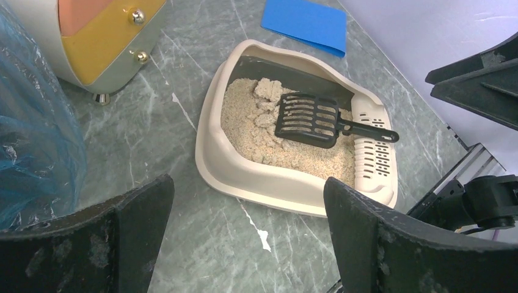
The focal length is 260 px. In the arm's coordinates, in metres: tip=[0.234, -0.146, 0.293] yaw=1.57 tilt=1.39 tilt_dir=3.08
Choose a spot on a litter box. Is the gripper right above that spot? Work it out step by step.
Litter box: pixel (206, 155)
Where the gripper would land: (196, 245)
Offset right in the image ≈ -0.005 m (measured parallel to the ground, though from here the point appears right of the landing spot)
Offset up in the image ≈ 0.117 m
Image right, in the arm's axes = (cos(yaw), sin(yaw)) = (cos(1.57), sin(1.57)) = (0.001, 1.000)
Image up, in the arm's axes = (-sin(yaw), cos(yaw)) = (-1.000, 0.001)
Move = offset right × image right + offset up × image up = -0.005 × (0.001, 1.000) + 0.117 × (-1.000, 0.001) = (-0.117, -0.005) m
New position = tip + move = (0.234, -0.146) + (-0.117, -0.005) = (0.117, -0.151) m
Distance to move = √((-0.117)² + (-0.005)²) = 0.117 m
Lined up (within 0.02 m)? 0.117 ≥ 0.02, so no
